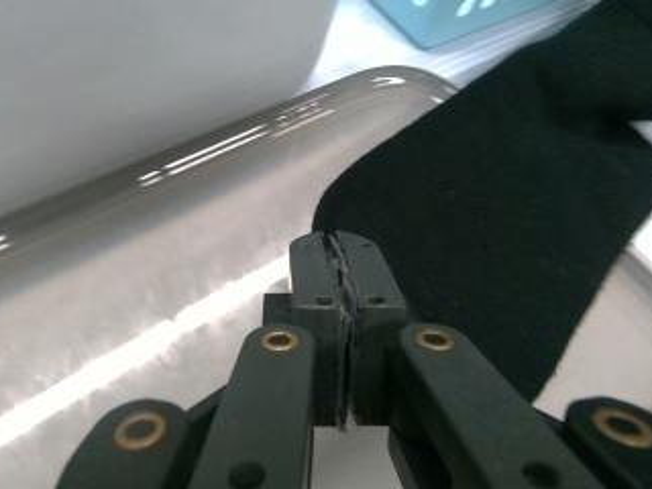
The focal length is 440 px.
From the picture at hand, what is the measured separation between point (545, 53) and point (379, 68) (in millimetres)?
75

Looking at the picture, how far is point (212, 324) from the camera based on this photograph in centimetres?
12.4

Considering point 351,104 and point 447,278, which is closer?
point 447,278

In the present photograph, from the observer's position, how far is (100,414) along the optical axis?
0.106m

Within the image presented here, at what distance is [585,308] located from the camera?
0.508ft

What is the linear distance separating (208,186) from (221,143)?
0.057ft

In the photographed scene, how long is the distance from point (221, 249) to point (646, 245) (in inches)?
6.15

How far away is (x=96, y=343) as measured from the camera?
0.374 ft

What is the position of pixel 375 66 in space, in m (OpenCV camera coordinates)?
(0.021, -0.077, 0.193)

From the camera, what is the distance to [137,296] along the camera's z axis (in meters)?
0.122

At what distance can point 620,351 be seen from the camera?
0.151m

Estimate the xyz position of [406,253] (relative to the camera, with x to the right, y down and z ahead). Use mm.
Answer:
(26, 3, 146)

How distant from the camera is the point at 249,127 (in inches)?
6.17

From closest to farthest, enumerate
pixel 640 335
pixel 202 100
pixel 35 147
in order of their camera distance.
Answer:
1. pixel 35 147
2. pixel 202 100
3. pixel 640 335

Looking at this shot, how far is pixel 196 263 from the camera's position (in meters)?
0.131

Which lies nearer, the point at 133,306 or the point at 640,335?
the point at 133,306

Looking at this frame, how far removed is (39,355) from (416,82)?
166mm
